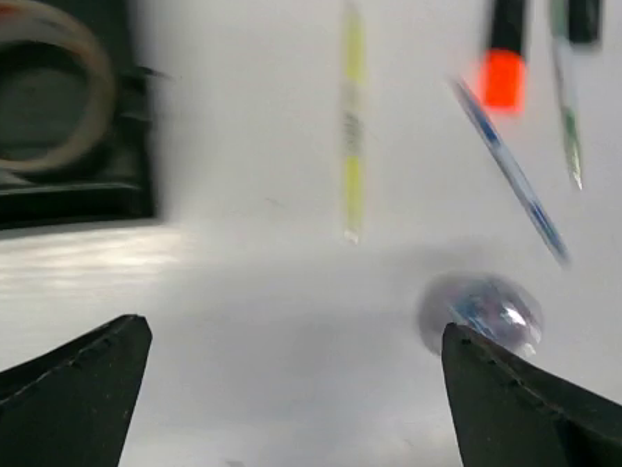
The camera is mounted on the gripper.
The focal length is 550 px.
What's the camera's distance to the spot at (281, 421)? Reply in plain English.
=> Maybe 330 millimetres.
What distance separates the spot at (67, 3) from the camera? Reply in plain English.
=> I'd estimate 317 millimetres.
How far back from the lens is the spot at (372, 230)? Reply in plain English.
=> I'd estimate 353 millimetres.
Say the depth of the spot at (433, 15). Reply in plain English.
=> 374 millimetres or so.
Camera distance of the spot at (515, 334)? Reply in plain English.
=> Roughly 337 millimetres.
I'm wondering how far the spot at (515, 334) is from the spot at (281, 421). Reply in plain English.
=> Around 157 millimetres.
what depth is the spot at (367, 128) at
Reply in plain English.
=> Depth: 357 millimetres.
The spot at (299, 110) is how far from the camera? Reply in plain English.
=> Approximately 347 millimetres.
